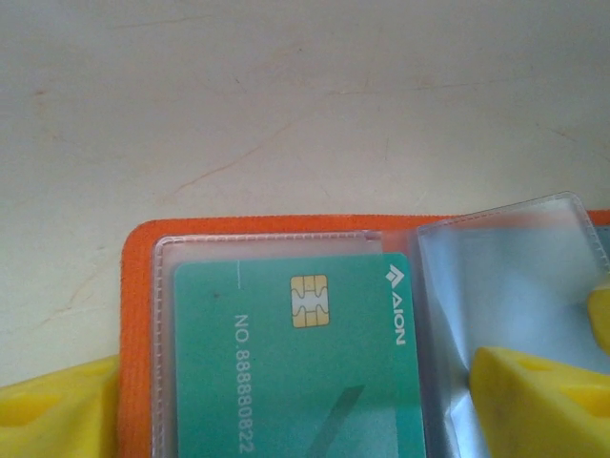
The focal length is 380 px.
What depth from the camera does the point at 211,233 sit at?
3.60 inches

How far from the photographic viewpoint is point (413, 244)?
94 mm

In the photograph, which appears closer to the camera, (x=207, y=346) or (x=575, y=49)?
(x=207, y=346)

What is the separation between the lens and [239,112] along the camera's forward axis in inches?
4.10

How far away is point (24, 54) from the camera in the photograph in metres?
0.100

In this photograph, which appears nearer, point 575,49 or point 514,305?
point 514,305

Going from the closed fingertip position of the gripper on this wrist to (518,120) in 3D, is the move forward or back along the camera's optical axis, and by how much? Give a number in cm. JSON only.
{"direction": "forward", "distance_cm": 1.9}

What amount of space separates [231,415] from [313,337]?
0.075 ft

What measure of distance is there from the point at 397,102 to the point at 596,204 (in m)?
0.068

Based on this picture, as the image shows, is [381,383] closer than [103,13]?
Yes

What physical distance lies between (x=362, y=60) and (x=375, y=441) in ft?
0.326

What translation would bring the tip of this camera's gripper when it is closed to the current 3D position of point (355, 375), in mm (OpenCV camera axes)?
(9, -3, -13)

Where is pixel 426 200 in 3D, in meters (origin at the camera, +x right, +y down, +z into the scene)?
(0.035, -0.008, 0.107)

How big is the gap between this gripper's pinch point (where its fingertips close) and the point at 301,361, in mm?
16

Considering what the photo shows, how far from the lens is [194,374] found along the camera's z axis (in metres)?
0.076

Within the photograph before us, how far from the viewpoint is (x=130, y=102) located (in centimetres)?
10.1

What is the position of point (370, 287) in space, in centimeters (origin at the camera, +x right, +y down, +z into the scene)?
(1.5, 1.3, 8.5)

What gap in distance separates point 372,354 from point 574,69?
11.0 cm

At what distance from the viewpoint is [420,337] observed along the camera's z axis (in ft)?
0.293

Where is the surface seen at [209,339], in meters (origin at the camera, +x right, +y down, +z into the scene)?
(-0.020, 0.023, 0.078)

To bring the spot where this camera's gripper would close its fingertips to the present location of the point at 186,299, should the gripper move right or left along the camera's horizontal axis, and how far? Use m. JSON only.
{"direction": "left", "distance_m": 0.027}

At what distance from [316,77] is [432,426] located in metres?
0.095

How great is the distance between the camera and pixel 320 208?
10.4cm

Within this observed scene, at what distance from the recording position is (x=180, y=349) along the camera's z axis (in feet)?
0.252

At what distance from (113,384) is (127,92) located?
2.92 inches
